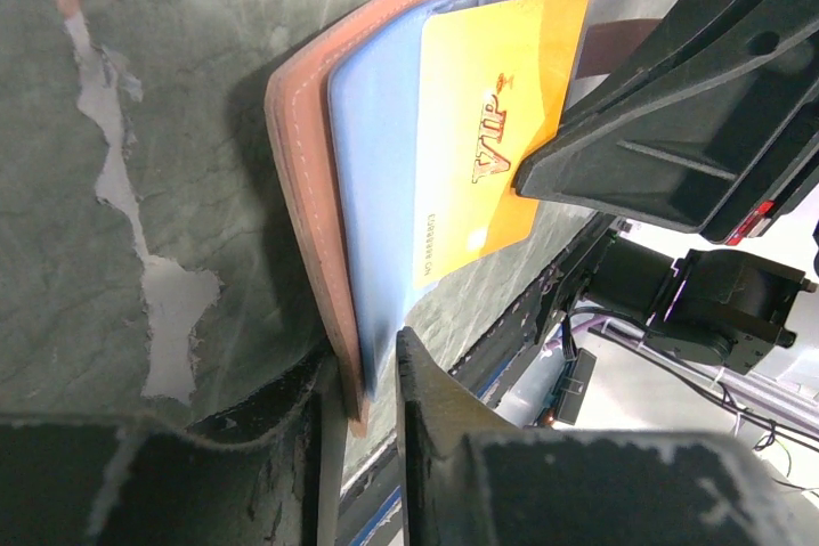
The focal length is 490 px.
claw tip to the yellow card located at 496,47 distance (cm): 8.6
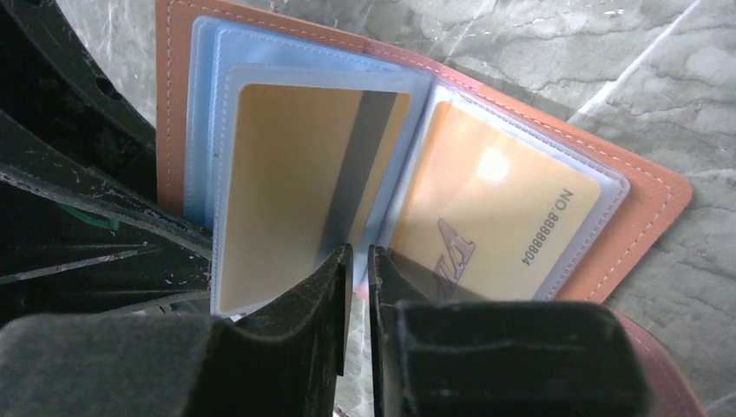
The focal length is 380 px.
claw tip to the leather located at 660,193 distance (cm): 9.8
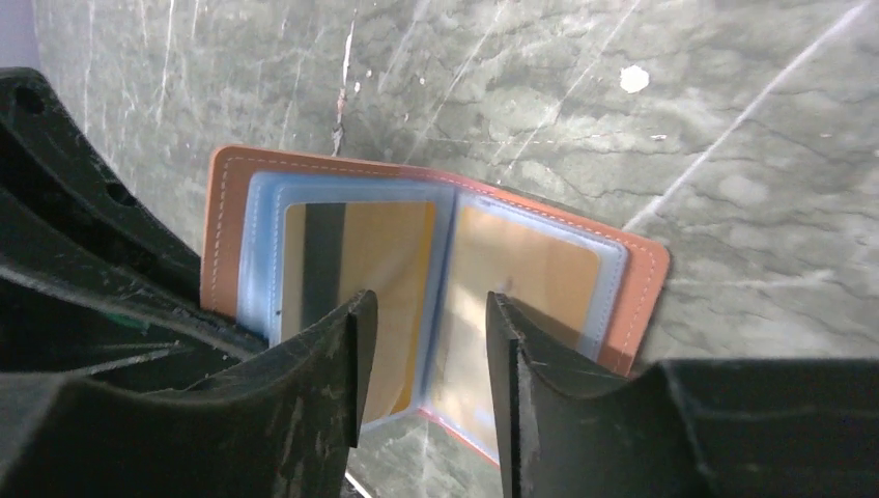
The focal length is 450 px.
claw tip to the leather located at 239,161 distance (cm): 7.1
